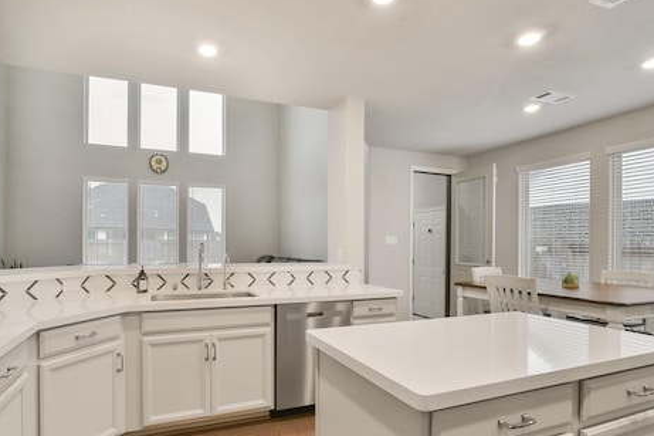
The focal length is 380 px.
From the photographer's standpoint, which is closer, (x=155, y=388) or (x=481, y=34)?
(x=155, y=388)

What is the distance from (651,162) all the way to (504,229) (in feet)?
5.66

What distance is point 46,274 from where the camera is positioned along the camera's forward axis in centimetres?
212

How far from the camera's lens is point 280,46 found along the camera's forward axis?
99.7 inches

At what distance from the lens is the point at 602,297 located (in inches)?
111

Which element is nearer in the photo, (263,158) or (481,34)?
(481,34)

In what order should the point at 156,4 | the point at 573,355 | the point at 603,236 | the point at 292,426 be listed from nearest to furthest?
the point at 573,355, the point at 156,4, the point at 292,426, the point at 603,236

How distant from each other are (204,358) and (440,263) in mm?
4502

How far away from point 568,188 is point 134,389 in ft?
16.1

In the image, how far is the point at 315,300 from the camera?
8.50 ft

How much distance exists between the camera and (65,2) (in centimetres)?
193

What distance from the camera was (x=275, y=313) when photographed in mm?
2489

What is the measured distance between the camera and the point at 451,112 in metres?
4.06

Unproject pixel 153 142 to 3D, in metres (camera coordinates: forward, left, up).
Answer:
(7.06, 3.38, 1.44)

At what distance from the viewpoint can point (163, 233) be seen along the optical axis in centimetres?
688

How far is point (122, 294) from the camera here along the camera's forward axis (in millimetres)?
2426

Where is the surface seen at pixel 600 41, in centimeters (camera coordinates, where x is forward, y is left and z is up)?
(274, -172, 111)

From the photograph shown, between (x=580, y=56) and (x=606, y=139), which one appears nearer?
(x=580, y=56)

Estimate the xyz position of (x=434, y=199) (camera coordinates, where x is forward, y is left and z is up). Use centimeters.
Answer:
(694, -182, 30)

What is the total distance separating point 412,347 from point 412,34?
203 cm

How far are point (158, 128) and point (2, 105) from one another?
8.11ft

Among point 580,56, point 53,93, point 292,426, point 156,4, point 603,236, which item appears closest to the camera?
point 156,4

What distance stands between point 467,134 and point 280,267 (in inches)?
119
